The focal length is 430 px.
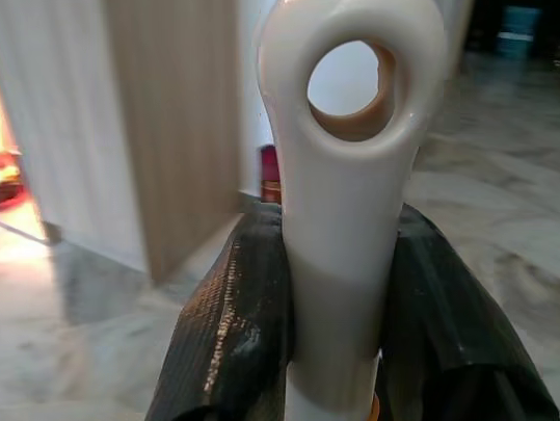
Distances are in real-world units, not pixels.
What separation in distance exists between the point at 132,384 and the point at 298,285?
88.7cm

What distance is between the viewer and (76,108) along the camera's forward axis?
2.880 feet

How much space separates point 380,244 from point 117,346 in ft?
3.128

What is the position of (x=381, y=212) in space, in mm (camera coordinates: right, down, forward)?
(16, 0, 66)

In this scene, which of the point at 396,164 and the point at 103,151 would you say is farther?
the point at 103,151

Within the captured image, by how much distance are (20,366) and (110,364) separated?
17.5 cm

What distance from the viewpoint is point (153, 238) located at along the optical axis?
1.000 metres

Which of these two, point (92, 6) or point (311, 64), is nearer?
point (311, 64)

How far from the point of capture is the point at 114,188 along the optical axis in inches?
36.86

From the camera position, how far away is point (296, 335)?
81 millimetres

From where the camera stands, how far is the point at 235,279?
0.207ft

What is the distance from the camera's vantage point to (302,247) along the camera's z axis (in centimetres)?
7.0

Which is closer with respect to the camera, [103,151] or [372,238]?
[372,238]

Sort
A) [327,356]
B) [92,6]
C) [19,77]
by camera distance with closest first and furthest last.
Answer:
[327,356] < [92,6] < [19,77]

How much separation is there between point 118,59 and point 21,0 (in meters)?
0.230

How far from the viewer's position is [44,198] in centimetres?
108.5

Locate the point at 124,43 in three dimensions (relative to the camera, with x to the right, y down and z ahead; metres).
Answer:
(-0.296, -0.319, 0.798)

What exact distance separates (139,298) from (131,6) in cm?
64.2

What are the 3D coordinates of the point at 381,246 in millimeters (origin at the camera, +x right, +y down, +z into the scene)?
(17, 6, 69)

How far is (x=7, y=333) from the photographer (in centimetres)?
92.5

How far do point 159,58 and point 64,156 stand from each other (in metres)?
0.318

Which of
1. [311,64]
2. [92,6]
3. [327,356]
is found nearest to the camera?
[311,64]

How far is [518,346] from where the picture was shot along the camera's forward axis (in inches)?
2.52
